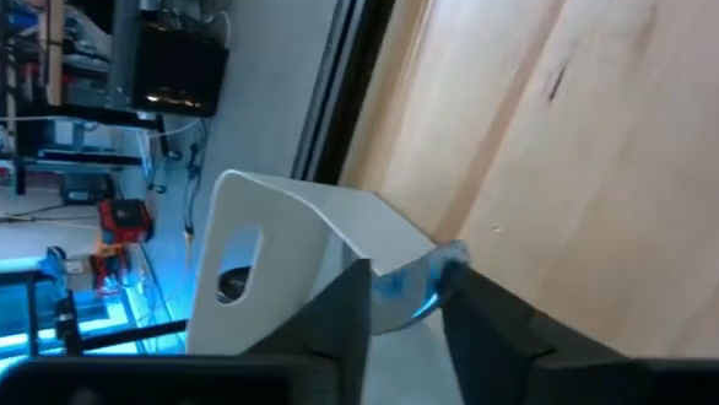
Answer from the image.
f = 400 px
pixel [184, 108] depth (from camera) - 99.7 inches
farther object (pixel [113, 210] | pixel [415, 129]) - pixel [113, 210]
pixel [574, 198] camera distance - 5.7 inches
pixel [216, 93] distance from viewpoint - 102.0 inches
